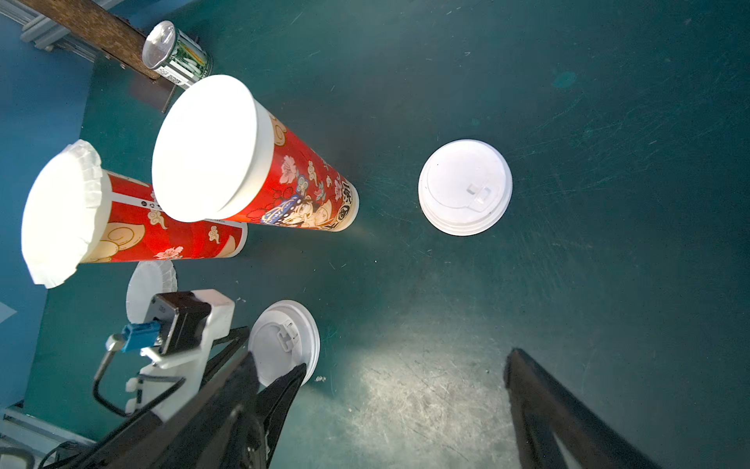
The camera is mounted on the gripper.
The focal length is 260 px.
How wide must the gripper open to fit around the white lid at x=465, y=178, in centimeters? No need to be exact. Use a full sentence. The real width of the white lid at x=465, y=178 is roughly 9 cm.
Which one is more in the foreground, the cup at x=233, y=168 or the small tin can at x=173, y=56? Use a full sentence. Of the two, the cup at x=233, y=168 and the small tin can at x=173, y=56, the one nearest the camera is the cup.
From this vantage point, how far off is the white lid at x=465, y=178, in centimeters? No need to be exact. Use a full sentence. From the lens, the white lid at x=465, y=178 is about 26 cm away.
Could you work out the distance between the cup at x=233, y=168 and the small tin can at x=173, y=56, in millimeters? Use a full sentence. Going straight from the cup at x=233, y=168 to the small tin can at x=173, y=56 covers 394 mm.
